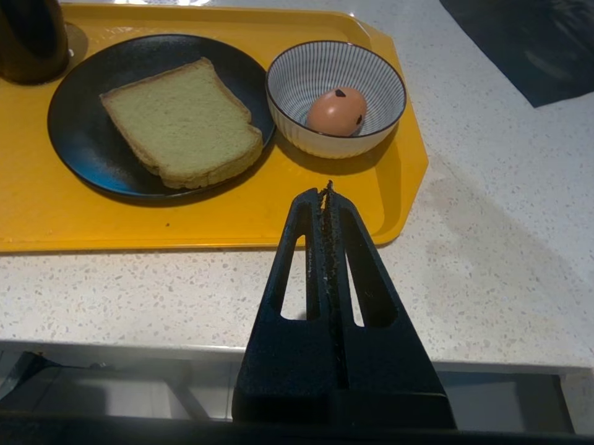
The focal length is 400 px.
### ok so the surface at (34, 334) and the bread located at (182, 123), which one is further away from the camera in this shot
The bread located at (182, 123)

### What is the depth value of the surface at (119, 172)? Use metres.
0.324 metres

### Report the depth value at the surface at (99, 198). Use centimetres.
32.8 centimetres

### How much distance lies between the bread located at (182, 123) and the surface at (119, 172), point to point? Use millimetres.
67 millimetres

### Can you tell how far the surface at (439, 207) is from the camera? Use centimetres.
36.2 centimetres

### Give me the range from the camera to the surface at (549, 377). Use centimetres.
35.8 centimetres

